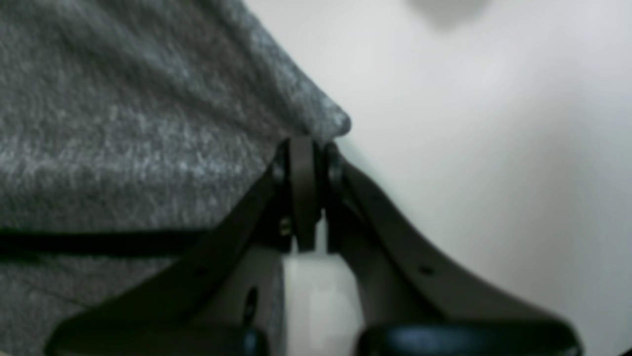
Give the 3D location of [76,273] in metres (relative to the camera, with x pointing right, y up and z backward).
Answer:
(-0.120, -0.047, -0.133)

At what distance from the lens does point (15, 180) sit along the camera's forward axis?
0.409 feet

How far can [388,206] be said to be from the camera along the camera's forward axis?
8.0 centimetres

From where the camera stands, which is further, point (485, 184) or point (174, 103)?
point (485, 184)

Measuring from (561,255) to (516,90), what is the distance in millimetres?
124

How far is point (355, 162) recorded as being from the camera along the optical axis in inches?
6.67

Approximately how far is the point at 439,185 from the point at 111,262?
7.60 inches

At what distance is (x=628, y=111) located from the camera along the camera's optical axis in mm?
211

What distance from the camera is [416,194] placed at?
17.6 centimetres

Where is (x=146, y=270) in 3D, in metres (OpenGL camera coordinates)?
(-0.087, -0.047, -0.137)

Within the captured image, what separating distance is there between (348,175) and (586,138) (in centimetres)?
22.3

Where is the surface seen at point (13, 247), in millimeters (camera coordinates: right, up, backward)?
(-150, -34, -130)

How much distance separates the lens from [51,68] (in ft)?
0.436

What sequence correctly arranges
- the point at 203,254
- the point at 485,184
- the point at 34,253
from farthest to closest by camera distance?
the point at 485,184
the point at 34,253
the point at 203,254

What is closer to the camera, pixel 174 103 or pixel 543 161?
pixel 174 103

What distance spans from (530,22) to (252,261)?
25.5 centimetres

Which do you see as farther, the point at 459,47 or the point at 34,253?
the point at 459,47

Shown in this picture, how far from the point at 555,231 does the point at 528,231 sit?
0.024 m

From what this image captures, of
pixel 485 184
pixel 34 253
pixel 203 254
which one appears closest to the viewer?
pixel 203 254

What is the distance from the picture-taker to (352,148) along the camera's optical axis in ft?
0.556

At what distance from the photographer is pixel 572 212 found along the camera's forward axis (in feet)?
0.647

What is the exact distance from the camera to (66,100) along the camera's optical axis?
0.439 feet

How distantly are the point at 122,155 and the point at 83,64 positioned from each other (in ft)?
0.166
